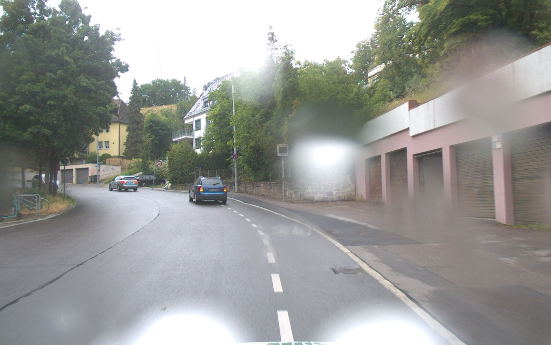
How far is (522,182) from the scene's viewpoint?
496 inches

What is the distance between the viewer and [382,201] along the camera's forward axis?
72.6ft

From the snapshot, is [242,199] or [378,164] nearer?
[378,164]

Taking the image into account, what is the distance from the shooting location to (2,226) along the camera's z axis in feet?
56.1

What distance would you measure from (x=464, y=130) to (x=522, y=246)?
22.0ft

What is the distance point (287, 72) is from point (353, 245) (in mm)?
20262

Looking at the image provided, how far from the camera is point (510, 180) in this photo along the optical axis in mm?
12945

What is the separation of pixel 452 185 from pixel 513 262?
845 centimetres

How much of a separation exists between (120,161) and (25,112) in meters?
58.2

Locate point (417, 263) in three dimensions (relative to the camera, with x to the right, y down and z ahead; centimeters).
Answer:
(233, 151, 784)

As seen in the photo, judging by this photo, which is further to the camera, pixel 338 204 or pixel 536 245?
pixel 338 204

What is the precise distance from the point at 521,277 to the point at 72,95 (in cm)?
2110

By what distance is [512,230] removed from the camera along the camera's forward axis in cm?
1127

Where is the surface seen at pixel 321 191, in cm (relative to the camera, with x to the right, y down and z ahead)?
(236, 120, 2647)

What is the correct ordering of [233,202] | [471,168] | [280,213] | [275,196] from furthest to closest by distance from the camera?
[275,196] → [233,202] → [280,213] → [471,168]

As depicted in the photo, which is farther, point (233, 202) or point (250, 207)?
point (233, 202)

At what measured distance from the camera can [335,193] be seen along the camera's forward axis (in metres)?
26.4

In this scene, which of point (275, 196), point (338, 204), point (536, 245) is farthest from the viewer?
point (275, 196)

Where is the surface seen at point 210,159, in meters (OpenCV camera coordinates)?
(-7.02, -1.01, 46.73)

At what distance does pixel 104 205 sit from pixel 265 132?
36.7 ft

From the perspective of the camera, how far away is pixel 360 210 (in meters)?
18.9

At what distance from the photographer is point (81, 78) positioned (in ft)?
85.3

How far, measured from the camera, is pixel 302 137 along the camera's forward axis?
1045 inches
